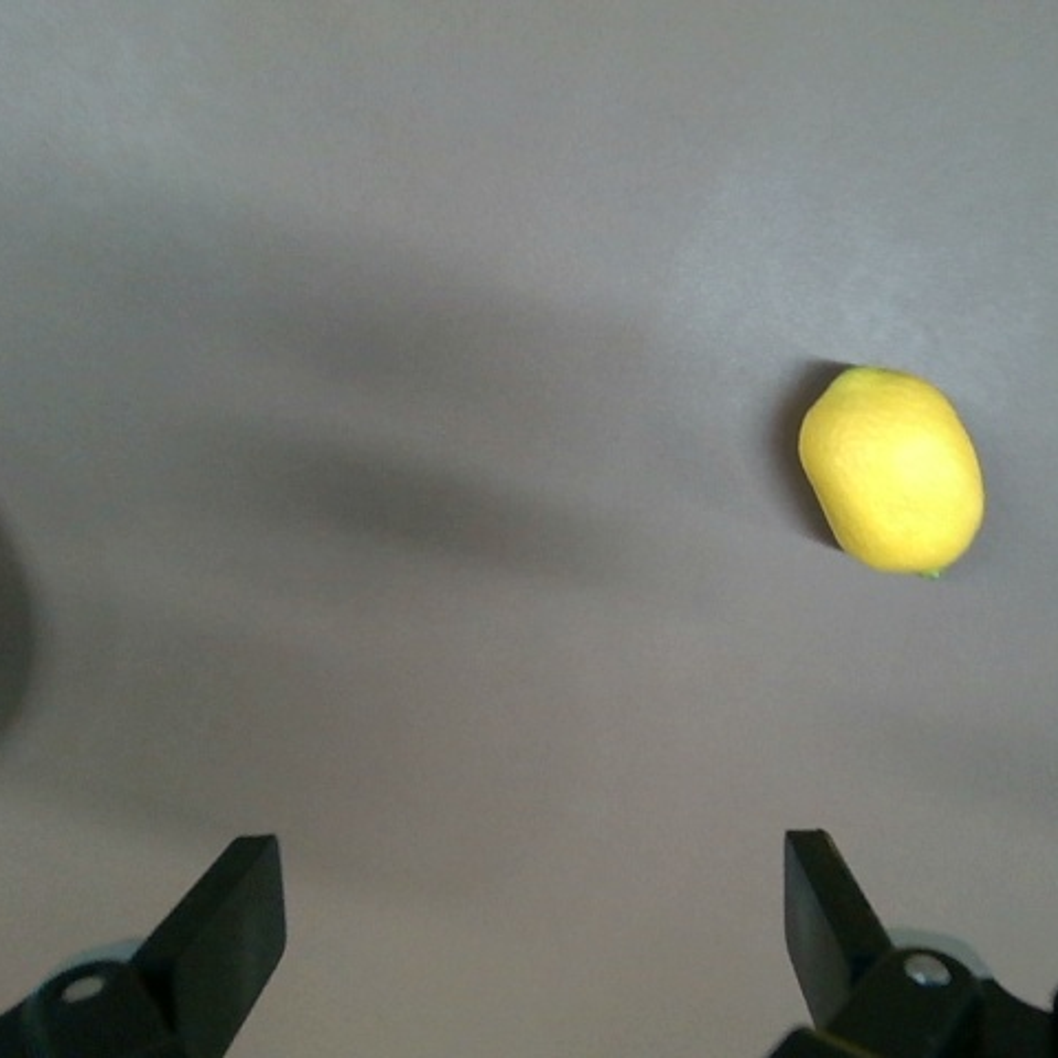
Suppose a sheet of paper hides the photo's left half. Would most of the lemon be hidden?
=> no
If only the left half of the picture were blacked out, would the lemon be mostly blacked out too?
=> no
